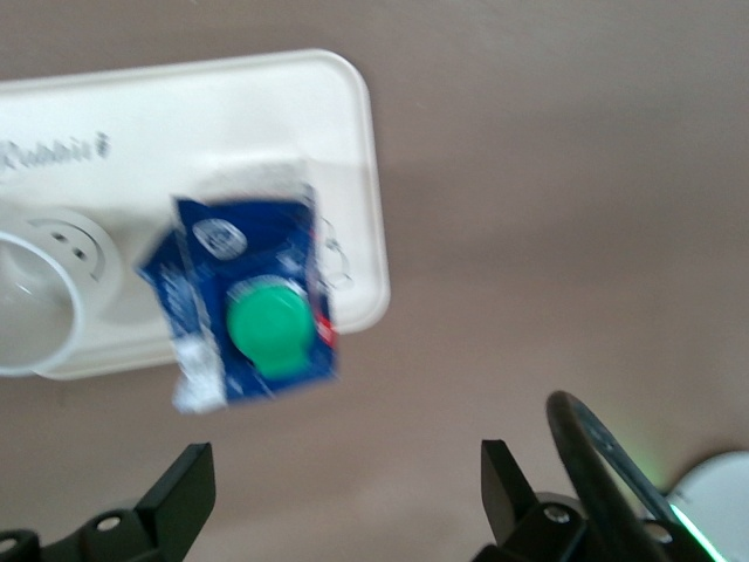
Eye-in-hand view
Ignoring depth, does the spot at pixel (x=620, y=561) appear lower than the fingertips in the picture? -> Yep.
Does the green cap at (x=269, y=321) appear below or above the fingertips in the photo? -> Above.
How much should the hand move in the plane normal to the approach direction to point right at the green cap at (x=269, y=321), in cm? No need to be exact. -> Left 3 centimetres and up 4 centimetres.
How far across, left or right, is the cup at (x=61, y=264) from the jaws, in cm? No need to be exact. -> Left 18 centimetres.
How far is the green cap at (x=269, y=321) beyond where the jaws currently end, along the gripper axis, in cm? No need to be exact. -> 2 centimetres.
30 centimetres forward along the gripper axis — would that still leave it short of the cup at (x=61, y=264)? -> Nope.
